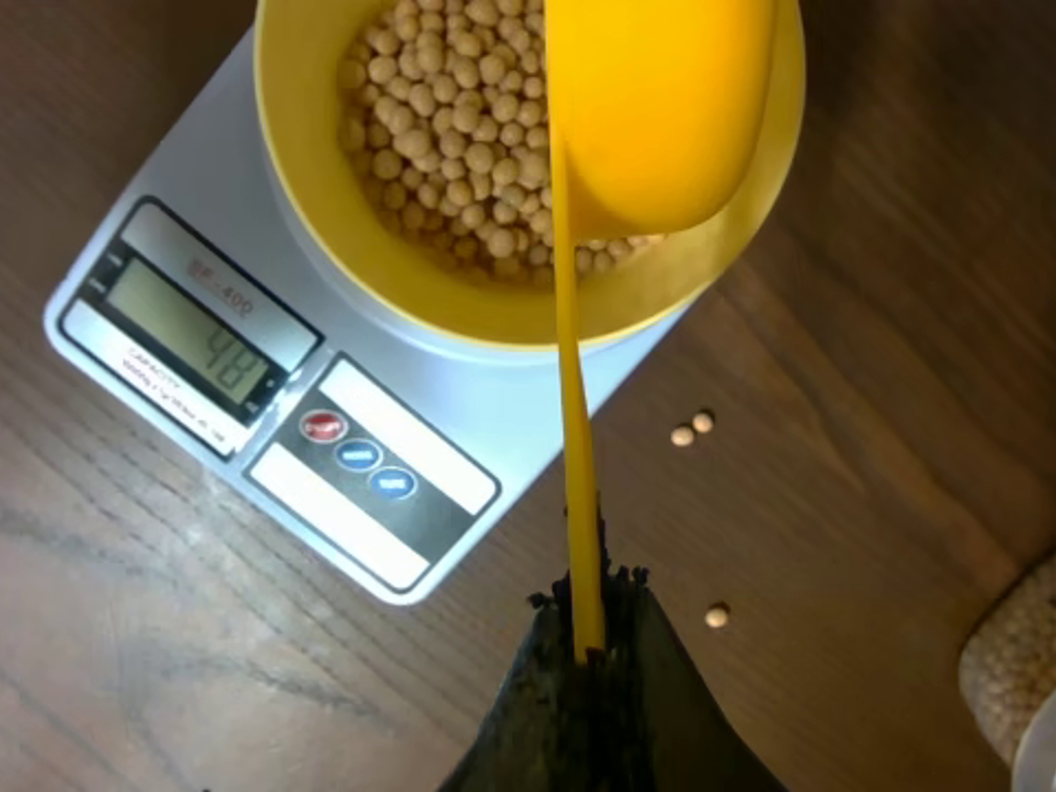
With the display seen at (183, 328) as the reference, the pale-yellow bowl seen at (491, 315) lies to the right in the picture.
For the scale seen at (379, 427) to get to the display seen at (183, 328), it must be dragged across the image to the left.
